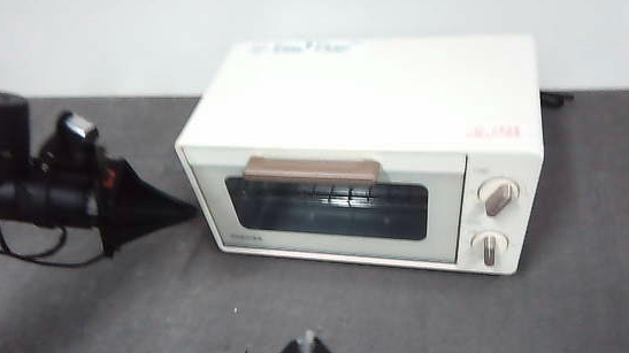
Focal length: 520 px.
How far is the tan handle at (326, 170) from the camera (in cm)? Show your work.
Actual size ≈ 13.1 cm
Edges: (245, 168), (379, 172)
Size in pixels = sqrt((379 - 245)^2 + (172 - 168)^2) = 134 px
Depth = focal length * actual size / size in pixels = 520 * 13.1 / 134 = 50.8 cm
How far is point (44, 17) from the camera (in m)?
0.905
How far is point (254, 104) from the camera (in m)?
0.558
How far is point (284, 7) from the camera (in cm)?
81.4
